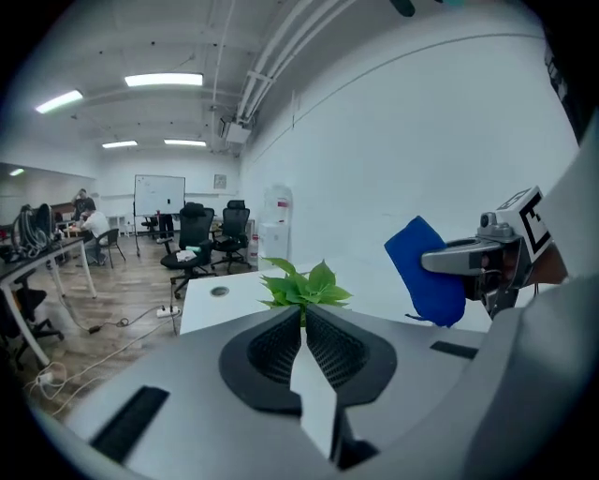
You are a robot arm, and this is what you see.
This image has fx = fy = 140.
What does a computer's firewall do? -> Filters network traffic
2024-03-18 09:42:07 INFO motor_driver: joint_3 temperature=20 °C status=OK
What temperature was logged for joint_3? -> The logged temperature for joint_3 was 20 °C.
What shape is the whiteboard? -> Rectangular
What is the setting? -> An office or lab room
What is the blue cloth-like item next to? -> It is next to the metallic gripper on the right, which seems to be holding it.
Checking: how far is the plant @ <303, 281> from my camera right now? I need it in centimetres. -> 25.9 cm
